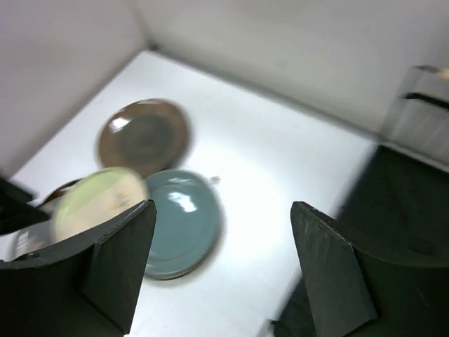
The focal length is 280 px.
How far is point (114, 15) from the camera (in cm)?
77.5
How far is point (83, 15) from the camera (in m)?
0.708
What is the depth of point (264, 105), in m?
0.705
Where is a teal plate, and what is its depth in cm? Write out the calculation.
Position in the image: (187, 217)
Endpoints: (183, 170), (183, 274)
Size in the image = 274 - 170 = 104 px
Physical size ≈ 21.5 cm
Distance from the camera = focal length * physical size / size in the image = 280 * 21.5 / 104 = 57.9 cm
